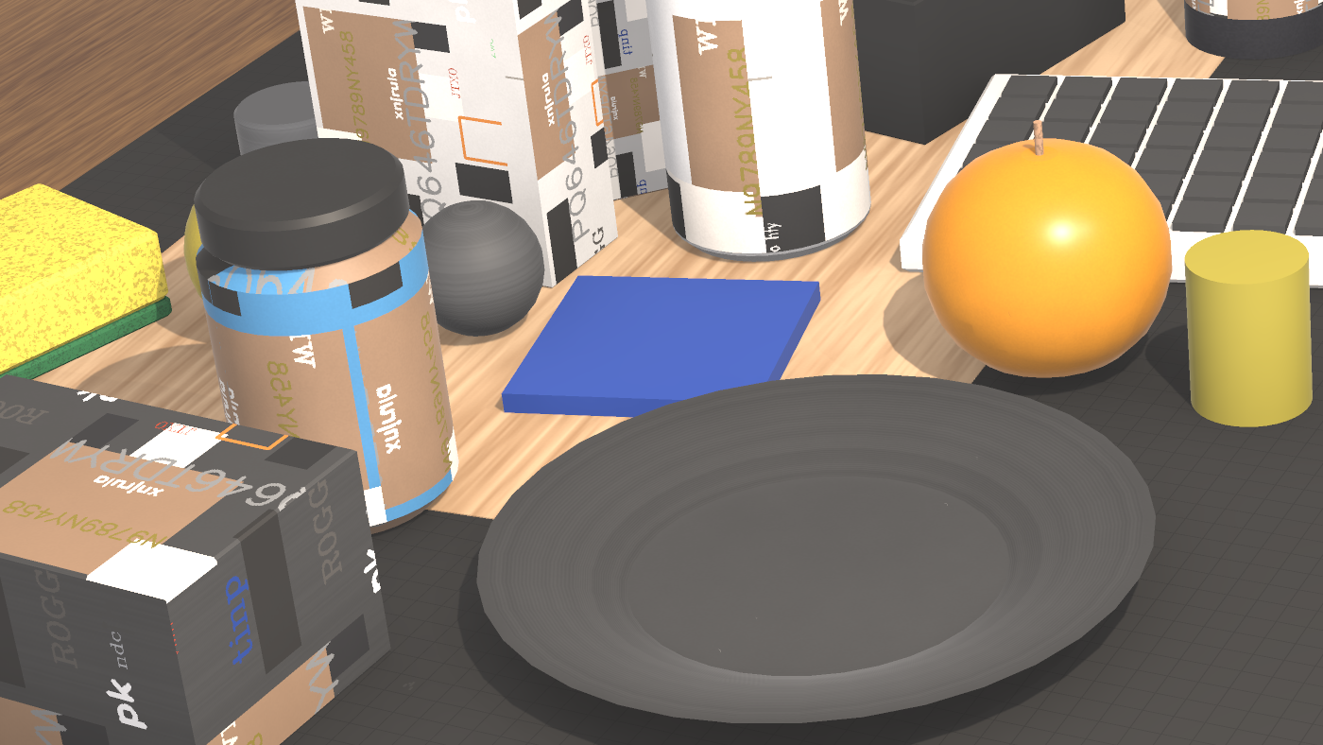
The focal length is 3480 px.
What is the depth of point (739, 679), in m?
0.895
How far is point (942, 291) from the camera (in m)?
1.017
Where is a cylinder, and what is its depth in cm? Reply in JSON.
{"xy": [1248, 327], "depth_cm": 98.3}
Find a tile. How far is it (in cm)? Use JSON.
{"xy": [659, 343], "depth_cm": 107.1}
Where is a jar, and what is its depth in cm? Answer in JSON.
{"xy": [329, 313], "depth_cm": 95.9}
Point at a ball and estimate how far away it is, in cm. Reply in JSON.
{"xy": [482, 267], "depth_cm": 107.7}
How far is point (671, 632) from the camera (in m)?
0.926
